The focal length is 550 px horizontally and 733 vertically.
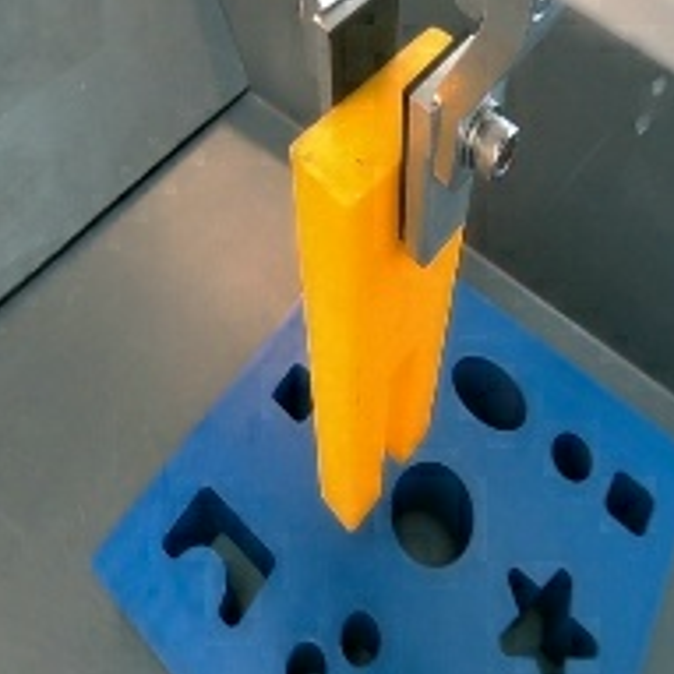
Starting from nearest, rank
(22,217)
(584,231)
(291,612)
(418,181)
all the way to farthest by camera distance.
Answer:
(418,181)
(291,612)
(584,231)
(22,217)

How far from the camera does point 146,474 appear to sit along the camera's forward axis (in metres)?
0.346

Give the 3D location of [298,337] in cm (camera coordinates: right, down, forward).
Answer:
(-2.3, 0.0, 33.1)

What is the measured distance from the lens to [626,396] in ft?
1.211

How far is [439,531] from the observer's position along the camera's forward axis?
0.322 metres

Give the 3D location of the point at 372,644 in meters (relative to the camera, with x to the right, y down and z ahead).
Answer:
(0.017, 0.111, 0.268)

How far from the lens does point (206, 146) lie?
1.573ft

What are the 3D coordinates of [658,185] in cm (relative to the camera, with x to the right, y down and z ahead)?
(20.1, -7.1, 33.0)

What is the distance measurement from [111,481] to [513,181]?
0.308m

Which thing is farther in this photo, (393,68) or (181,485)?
(181,485)

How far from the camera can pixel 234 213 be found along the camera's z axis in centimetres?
44.5

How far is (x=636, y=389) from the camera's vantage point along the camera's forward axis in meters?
0.372

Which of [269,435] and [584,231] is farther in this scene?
[584,231]

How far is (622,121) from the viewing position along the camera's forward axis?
33.1 centimetres

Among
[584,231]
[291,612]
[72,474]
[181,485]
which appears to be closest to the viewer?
[291,612]

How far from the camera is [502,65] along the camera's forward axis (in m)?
0.099

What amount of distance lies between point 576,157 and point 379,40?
0.270 metres

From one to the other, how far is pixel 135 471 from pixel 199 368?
64 millimetres

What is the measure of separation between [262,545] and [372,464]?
3.47 inches

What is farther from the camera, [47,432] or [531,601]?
[47,432]

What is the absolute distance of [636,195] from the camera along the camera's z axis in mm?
340

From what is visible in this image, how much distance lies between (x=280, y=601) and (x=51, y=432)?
18.8 centimetres

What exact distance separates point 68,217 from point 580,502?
383 millimetres
